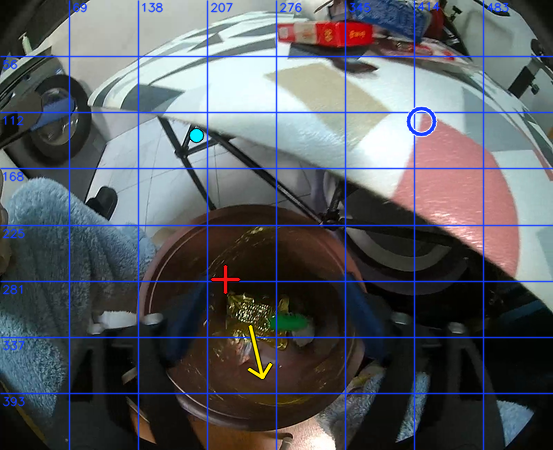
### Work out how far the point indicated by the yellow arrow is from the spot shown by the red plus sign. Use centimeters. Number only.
20.5

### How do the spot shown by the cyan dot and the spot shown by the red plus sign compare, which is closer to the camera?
spot shown by the red plus sign

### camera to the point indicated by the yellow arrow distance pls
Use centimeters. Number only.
32.5

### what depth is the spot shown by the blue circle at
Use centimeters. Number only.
8.8

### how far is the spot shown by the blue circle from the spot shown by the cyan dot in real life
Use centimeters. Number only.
98.3

